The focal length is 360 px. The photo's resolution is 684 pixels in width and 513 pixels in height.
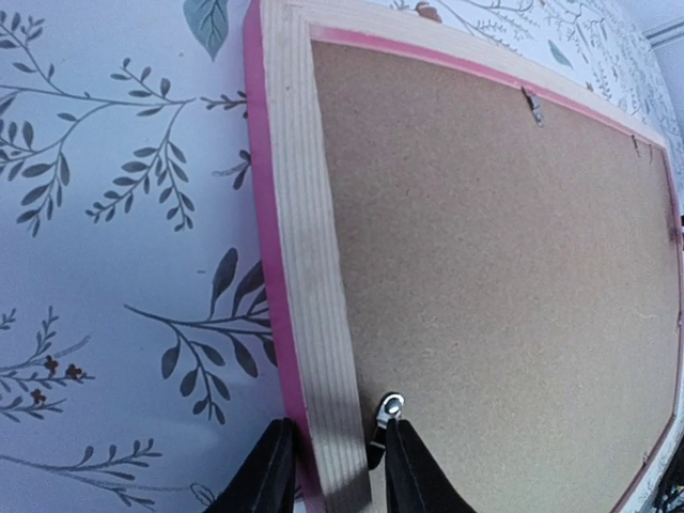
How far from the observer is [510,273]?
0.436ft

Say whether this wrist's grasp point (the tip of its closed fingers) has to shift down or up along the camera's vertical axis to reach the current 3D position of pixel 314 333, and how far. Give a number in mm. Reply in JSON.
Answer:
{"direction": "up", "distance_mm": 32}

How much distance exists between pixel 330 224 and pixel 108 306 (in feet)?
0.200

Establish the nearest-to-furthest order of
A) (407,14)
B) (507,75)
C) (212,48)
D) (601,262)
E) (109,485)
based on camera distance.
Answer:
(109,485) < (212,48) < (407,14) < (507,75) < (601,262)

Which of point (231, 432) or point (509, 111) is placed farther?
point (509, 111)

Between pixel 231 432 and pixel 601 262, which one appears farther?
pixel 601 262

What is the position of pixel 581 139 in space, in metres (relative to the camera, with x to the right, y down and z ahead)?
(0.142, -0.065, 0.173)

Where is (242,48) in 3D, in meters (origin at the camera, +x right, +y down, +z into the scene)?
(-0.030, -0.064, 0.099)

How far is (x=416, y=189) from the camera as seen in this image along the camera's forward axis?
0.117 meters

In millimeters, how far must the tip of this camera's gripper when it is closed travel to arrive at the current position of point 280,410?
18

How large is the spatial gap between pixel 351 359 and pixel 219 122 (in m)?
0.074

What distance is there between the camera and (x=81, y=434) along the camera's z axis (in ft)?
0.233

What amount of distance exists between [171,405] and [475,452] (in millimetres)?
109

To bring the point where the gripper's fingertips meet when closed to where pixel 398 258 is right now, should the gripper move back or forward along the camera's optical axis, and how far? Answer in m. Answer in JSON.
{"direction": "forward", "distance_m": 0.018}

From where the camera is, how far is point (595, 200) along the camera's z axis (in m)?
0.172

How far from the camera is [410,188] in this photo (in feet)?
0.381

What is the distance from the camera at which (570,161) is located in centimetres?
16.3

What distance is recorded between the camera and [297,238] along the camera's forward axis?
8.6cm

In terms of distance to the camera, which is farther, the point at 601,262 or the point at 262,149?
the point at 601,262

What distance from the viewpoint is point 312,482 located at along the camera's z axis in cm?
8.7

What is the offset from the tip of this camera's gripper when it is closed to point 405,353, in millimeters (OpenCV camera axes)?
(21, -20, 16)

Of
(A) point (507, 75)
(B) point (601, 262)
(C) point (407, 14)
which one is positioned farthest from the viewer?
(B) point (601, 262)

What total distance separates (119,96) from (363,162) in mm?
76

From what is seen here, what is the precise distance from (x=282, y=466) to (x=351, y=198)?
7.5cm

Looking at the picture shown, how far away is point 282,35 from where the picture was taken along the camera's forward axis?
8.7cm

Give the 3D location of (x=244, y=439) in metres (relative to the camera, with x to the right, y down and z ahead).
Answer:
(-0.027, 0.053, 0.091)

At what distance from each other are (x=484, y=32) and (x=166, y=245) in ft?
0.586
